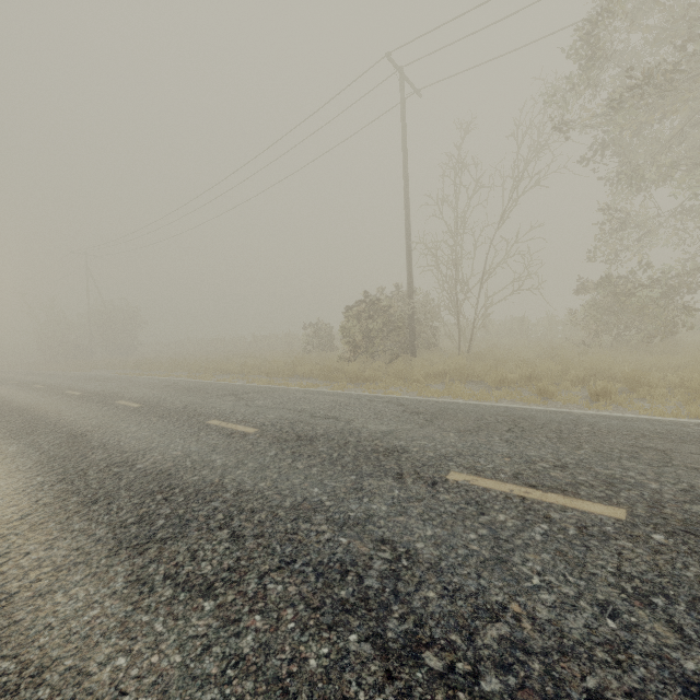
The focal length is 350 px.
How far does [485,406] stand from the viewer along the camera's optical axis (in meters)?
6.80

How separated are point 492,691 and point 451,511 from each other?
1.49 meters

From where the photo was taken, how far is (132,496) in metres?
4.00

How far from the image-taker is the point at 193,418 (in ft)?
23.9

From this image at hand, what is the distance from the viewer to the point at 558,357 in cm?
1238

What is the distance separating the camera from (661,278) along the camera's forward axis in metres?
11.8

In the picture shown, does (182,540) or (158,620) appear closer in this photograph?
(158,620)

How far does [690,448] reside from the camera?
403 centimetres

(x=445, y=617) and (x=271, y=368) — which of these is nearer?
(x=445, y=617)

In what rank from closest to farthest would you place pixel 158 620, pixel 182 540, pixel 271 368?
pixel 158 620
pixel 182 540
pixel 271 368

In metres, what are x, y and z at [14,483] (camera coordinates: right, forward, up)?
(-4.53, 4.73, -1.81)

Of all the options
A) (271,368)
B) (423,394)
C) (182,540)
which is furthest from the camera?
(271,368)

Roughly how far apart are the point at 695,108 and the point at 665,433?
11.5 m

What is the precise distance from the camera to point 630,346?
1334 centimetres

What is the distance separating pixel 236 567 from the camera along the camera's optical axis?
2650 millimetres

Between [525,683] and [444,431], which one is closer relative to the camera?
[525,683]

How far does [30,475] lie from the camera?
4.98 meters

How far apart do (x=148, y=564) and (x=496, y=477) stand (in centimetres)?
326

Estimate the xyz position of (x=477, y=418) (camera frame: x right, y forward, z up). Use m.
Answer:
(2.14, 5.89, -1.15)

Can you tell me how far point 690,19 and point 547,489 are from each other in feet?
39.0

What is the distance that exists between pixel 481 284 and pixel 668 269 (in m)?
5.32

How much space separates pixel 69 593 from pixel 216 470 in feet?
6.32

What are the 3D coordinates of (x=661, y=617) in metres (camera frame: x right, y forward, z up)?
(1.70, 1.91, -1.46)
